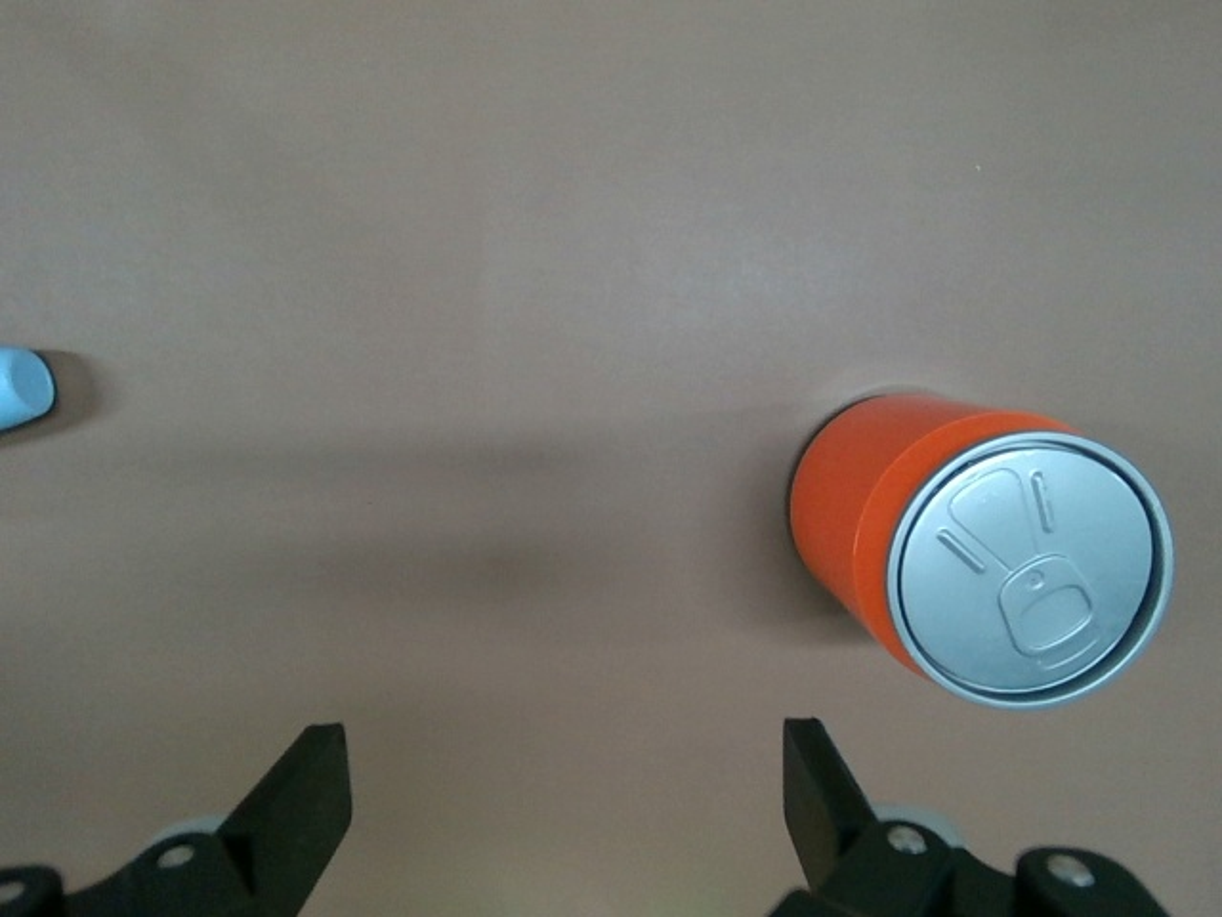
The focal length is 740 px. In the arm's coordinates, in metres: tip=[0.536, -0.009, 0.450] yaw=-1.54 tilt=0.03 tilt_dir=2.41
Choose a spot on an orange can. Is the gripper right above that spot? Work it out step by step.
Orange can: pixel (990, 539)
Going straight down, the gripper lands at: (609, 456)
Gap right in the picture ≈ 0.220 m
Gap up in the picture ≈ -0.024 m
Picture right, in the arm's axes = (cos(yaw), sin(yaw)) = (cos(-1.54), sin(-1.54)) = (0.031, -1.000)
Picture up, in the arm's axes = (-sin(yaw), cos(yaw)) = (1.000, 0.031)
Move = gap right × picture right + gap up × picture up = 0.220 × (0.031, -1.000) + (-0.024) × (1.000, 0.031) = (-0.017, -0.221) m
Goal = tip + move = (0.536, -0.009) + (-0.017, -0.221) = (0.519, -0.230) m
Distance to move = √((-0.017)² + (-0.221)²) = 0.222 m
Lined up (within 0.02 m)? 0.222 ≥ 0.02, so no
